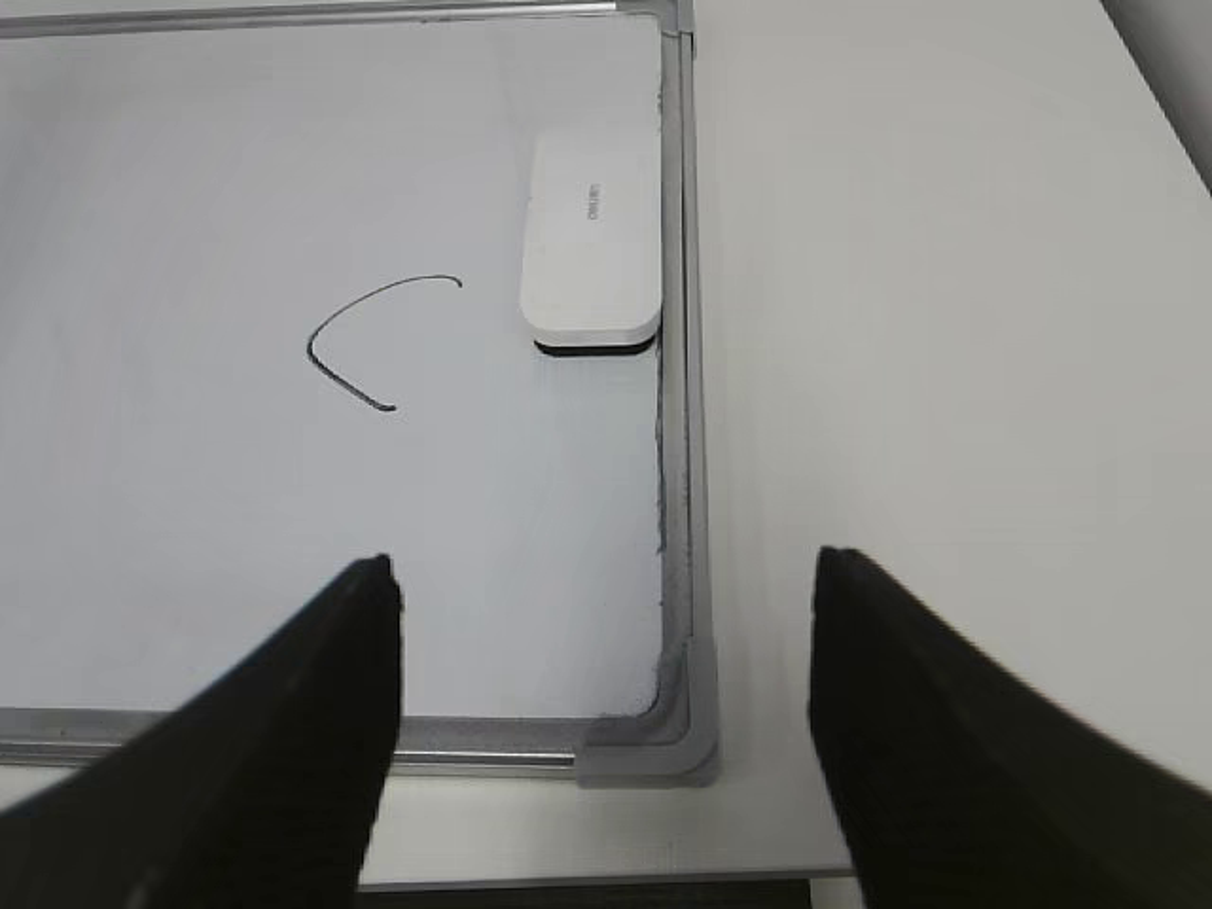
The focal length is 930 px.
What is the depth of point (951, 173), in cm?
48.2
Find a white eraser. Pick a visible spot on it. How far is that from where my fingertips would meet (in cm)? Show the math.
Where the fingertips would meet: pixel (601, 615), depth ≈ 12.1 cm
White eraser: pixel (591, 256), depth ≈ 40.7 cm
Ahead = object depth - fingertip depth = 40.7 - 12.1 = 28.6 cm
Right of the fingertips ≈ -0.7 cm
Down from the fingertips ≈ -9.7 cm
Distance = √(ahead² + right² + down²) = √(28.6² + (-0.7)² + (-9.7)²) = 30.2 cm
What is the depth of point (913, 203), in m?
0.470
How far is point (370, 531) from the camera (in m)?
0.365
